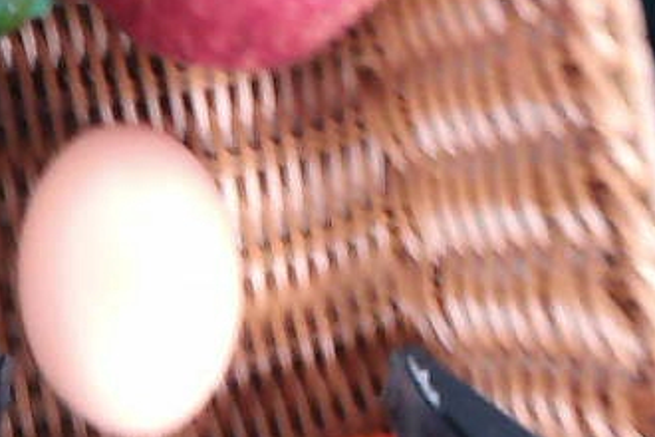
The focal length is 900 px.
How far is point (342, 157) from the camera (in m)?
0.213
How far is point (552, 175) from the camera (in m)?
0.176
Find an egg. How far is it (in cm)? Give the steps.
Location: (131, 281)
Opposite edges: (18, 282), (241, 282)
Apparent size = 241 − 18 = 223 px
True size ≈ 4.2 cm
Distance = focal length × true size ÷ apparent size = 900 × 4.2 ÷ 223 = 17.0 cm
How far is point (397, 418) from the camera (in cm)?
12.1
